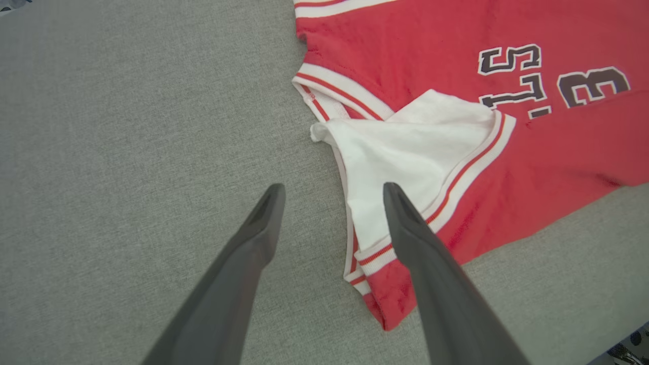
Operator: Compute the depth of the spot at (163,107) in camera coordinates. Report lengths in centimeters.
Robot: 18.8 cm.
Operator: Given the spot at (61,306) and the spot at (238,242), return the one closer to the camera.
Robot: The spot at (238,242).
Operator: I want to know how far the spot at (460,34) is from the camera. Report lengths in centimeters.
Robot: 21.4 cm.
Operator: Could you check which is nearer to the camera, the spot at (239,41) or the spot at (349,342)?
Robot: The spot at (349,342).
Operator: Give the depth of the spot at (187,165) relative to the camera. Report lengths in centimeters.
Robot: 18.0 cm.
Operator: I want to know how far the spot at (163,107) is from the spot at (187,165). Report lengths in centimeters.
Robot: 5.1 cm.
